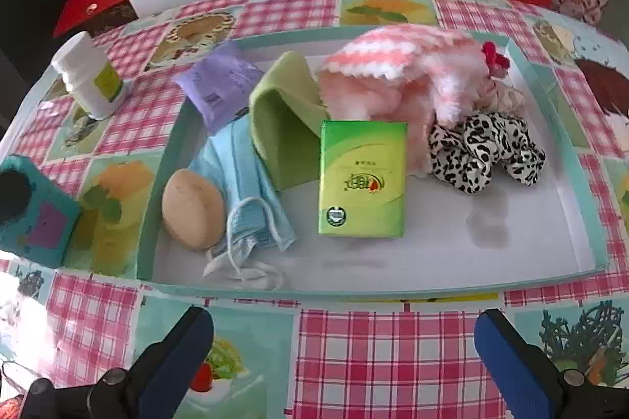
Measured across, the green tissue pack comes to 45 mm.
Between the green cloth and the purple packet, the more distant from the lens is the purple packet.
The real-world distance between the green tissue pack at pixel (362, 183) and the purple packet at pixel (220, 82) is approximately 138 mm.
